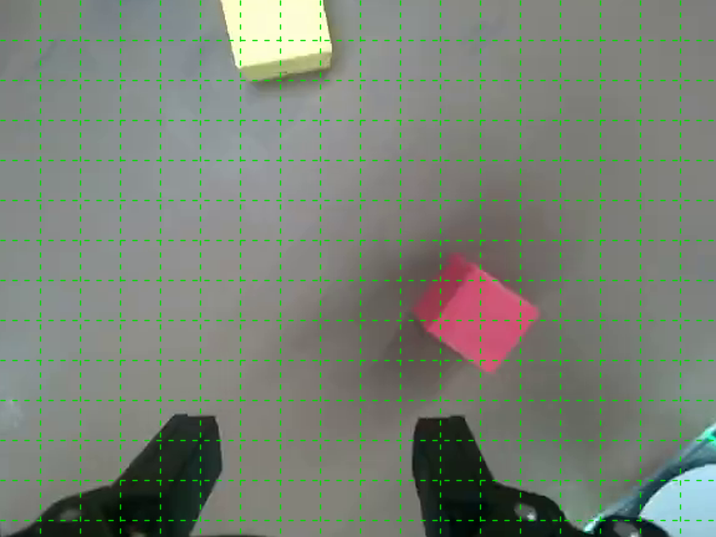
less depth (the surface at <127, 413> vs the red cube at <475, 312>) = red cube at <475, 312>
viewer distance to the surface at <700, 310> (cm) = 42.7
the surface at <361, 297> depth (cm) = 39.8
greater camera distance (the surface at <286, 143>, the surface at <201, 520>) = surface at <201, 520>
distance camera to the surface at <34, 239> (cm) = 36.7
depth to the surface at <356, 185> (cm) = 37.8
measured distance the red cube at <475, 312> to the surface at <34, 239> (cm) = 34.1
